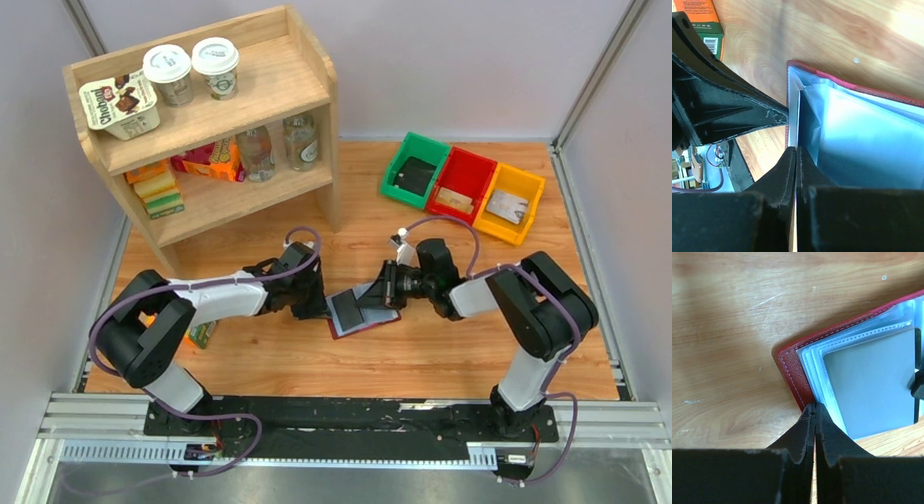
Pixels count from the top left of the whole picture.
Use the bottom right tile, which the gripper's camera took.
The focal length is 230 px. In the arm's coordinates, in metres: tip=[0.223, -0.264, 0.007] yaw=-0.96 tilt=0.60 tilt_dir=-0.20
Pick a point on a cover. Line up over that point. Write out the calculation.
Cover: at (792, 370)
Going straight down, the gripper lands at: (811, 403)
Error right in the picture ≈ -0.015 m
Error up in the picture ≈ 0.030 m
Picture right, in the arm's axes = (cos(yaw), sin(yaw)) = (cos(-0.96), sin(-0.96)) = (0.574, -0.819)
Picture up, in the arm's axes = (-sin(yaw), cos(yaw)) = (0.819, 0.574)
Move = error right × picture right + error up × picture up = -0.015 × (0.574, -0.819) + 0.030 × (0.819, 0.574) = (0.016, 0.030) m
New position = tip + move = (0.223, -0.264) + (0.016, 0.030) = (0.239, -0.234) m
Distance to move = √(0.016² + 0.030²) = 0.034 m
Lined up already (within 0.02 m)? 0.034 ≥ 0.02, so no
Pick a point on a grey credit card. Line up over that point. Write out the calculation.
Grey credit card: at (871, 383)
Going straight down, the gripper lands at: (811, 403)
Error right in the picture ≈ 0.030 m
Error up in the picture ≈ 0.018 m
Picture right, in the arm's axes = (cos(yaw), sin(yaw)) = (cos(-0.96), sin(-0.96)) = (0.574, -0.819)
Picture up, in the arm's axes = (-sin(yaw), cos(yaw)) = (0.819, 0.574)
Move = error right × picture right + error up × picture up = 0.030 × (0.574, -0.819) + 0.018 × (0.819, 0.574) = (0.032, -0.014) m
New position = tip + move = (0.223, -0.264) + (0.032, -0.014) = (0.255, -0.278) m
Distance to move = √(0.032² + (-0.014)²) = 0.035 m
Lined up already (within 0.02 m)? 0.035 ≥ 0.02, so no
